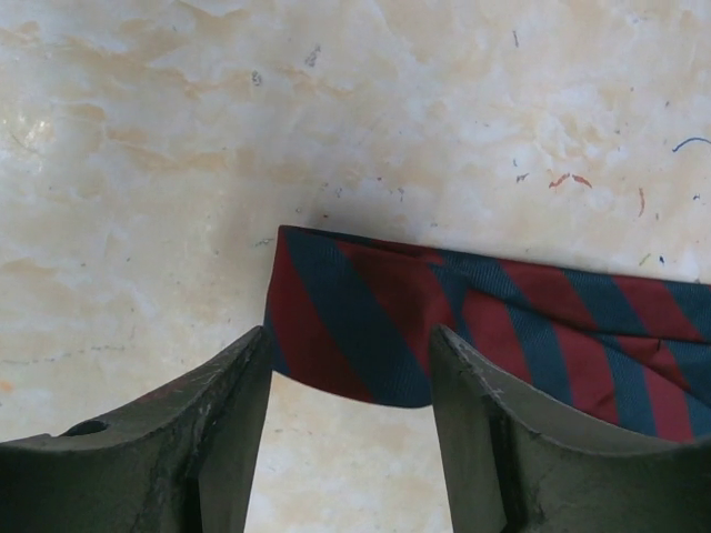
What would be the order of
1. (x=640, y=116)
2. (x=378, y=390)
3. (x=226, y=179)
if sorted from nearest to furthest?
(x=378, y=390) → (x=226, y=179) → (x=640, y=116)

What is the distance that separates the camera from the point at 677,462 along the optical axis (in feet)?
0.130

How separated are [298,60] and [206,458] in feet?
0.552

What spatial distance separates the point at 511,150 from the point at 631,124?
6.3 centimetres

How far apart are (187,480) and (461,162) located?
181mm

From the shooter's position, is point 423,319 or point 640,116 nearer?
point 423,319

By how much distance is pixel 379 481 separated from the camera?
9.40 inches

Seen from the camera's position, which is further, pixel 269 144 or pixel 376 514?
pixel 376 514

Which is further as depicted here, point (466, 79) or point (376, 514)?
point (376, 514)

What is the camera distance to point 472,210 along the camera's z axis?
223 millimetres

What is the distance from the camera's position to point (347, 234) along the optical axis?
0.711 feet

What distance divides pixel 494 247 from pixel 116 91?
6.99 inches

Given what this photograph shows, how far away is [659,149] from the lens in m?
0.232

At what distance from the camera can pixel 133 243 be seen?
0.205 m

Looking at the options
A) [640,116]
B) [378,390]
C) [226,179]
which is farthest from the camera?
[640,116]

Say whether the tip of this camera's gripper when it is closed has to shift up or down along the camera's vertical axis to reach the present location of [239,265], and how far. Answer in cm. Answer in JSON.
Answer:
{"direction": "up", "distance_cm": 2.2}

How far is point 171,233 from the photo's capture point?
206 millimetres

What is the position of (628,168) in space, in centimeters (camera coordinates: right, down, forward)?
(13.3, -4.8, 23.1)

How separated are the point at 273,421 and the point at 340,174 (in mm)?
118

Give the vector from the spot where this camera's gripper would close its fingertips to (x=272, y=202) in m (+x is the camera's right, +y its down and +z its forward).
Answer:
(-0.034, -0.049, 0.061)

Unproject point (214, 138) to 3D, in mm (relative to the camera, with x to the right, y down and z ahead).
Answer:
(-59, -54, 203)

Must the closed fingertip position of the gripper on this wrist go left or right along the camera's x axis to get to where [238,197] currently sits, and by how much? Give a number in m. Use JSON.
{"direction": "left", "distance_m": 0.049}

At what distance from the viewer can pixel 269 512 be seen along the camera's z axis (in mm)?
233

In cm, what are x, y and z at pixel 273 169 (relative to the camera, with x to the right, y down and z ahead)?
(-3.5, -4.2, 20.8)

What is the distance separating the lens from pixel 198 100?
0.655ft

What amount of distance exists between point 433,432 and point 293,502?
77 millimetres

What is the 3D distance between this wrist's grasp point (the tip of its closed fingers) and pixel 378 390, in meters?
0.045
